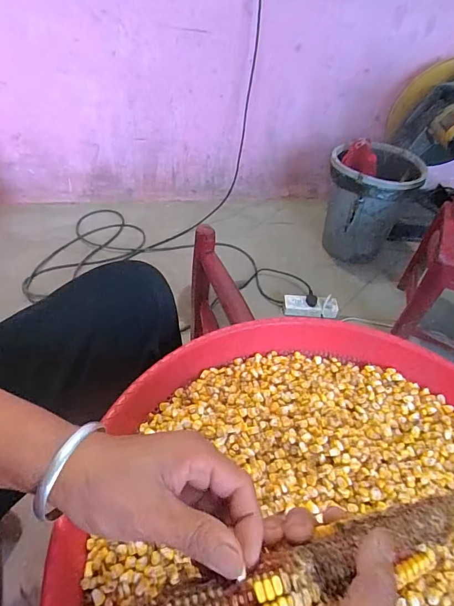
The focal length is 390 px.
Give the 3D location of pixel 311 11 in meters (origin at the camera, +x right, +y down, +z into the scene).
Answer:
(0.255, -0.880, 1.167)

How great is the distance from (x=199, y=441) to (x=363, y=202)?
1025mm

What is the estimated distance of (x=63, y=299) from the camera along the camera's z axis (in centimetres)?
42.7

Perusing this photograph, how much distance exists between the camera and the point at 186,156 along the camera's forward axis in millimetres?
1370

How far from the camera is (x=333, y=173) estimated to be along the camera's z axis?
1125mm

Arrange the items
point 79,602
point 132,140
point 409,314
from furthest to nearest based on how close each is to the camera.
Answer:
1. point 132,140
2. point 409,314
3. point 79,602

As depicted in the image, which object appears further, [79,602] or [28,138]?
[28,138]

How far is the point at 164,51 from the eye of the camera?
1.151 metres

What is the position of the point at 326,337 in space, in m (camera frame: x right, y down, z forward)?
(0.129, 0.045, 0.496)

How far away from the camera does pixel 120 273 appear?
448mm

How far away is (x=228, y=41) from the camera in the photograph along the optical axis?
1144 millimetres

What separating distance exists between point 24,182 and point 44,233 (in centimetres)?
21.8

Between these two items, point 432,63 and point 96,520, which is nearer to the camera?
point 96,520

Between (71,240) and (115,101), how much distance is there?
0.461 m

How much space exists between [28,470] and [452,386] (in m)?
0.447

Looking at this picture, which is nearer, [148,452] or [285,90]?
[148,452]

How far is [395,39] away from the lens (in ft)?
3.996

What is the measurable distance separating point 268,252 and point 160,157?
51.0 cm

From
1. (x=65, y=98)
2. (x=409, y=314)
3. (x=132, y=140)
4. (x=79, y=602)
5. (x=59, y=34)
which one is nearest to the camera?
(x=79, y=602)

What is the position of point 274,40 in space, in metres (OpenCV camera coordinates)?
(0.150, -0.823, 1.210)

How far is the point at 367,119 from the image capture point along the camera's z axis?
140.2cm

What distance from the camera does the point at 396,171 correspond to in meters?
1.189

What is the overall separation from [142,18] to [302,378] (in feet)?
3.730
